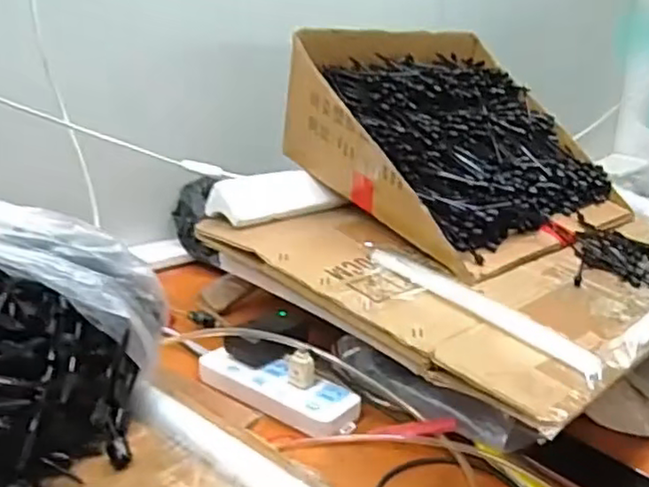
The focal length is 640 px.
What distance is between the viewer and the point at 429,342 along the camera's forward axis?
2.121 feet

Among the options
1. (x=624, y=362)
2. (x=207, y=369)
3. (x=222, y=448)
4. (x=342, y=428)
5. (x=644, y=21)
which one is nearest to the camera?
(x=222, y=448)

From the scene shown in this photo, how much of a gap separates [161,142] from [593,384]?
76.2 cm

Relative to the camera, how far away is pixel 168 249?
1.139m

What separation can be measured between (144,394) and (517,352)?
356 millimetres

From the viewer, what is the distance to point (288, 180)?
0.963 m

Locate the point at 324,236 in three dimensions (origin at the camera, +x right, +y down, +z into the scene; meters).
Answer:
(0.006, -0.008, 0.867)

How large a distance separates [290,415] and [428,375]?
17.1 cm

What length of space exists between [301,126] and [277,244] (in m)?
0.219

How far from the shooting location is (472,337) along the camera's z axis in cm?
65.8

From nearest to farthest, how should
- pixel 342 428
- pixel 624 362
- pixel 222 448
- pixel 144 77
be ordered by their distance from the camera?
pixel 222 448, pixel 624 362, pixel 342 428, pixel 144 77

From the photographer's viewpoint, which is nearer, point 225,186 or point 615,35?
point 225,186

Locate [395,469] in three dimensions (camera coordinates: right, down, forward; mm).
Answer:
(74, 231, 637)

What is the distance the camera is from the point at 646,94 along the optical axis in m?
2.229

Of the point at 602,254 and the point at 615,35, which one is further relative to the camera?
the point at 615,35

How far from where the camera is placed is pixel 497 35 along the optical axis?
233.0 cm

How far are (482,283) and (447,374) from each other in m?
0.186

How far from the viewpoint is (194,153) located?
1109 millimetres

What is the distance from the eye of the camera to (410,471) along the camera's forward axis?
64.7cm

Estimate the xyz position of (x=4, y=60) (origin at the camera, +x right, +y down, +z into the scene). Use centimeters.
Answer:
(-39.7, -23.0, 91.9)

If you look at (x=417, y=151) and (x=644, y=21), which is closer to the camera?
(x=417, y=151)

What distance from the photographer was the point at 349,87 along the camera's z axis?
0.936 metres
